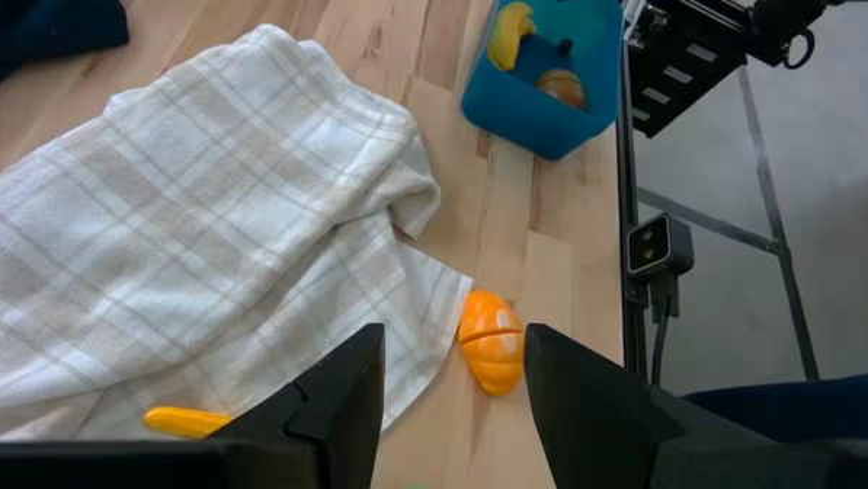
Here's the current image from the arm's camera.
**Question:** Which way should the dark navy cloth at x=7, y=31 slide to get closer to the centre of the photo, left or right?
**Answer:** right

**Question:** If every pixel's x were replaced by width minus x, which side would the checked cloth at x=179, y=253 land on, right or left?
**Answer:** right

